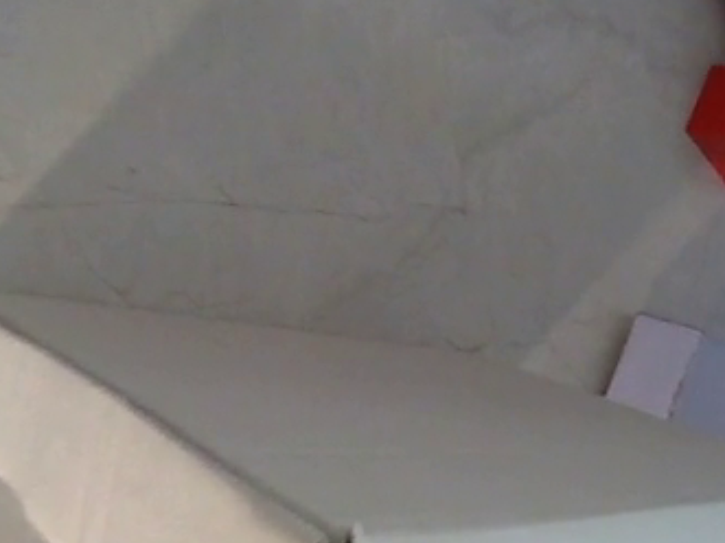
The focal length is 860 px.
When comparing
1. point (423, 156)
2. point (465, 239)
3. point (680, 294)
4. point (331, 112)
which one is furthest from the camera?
point (680, 294)

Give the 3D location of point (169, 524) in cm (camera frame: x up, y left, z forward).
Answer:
(-3.5, 2.6, 11.4)

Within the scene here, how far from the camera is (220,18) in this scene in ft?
0.727

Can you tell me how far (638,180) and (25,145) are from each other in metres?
0.266

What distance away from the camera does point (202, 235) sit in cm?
22.9

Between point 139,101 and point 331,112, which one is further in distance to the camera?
point 331,112

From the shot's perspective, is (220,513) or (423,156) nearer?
(220,513)

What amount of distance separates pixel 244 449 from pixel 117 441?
0.022 m

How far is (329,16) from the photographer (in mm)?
246

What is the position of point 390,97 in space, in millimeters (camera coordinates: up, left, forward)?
(52, -8, 268)

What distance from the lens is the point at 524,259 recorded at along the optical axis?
332 mm

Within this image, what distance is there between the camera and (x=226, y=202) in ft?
0.764

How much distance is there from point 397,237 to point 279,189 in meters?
0.052

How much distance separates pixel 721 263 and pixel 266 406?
14.19 inches

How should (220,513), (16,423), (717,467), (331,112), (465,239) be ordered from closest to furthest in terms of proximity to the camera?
(220,513) < (16,423) < (717,467) < (331,112) < (465,239)

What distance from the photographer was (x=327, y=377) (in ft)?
0.622

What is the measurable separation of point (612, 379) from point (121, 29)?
0.271 m

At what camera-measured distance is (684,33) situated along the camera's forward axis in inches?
14.84

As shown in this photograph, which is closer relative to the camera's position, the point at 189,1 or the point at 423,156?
the point at 189,1

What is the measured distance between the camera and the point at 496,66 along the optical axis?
298mm

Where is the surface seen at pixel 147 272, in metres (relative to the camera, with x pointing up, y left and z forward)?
(0.000, 0.055, 0.220)

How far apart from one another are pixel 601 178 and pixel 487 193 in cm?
7.1

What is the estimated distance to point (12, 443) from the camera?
0.502ft
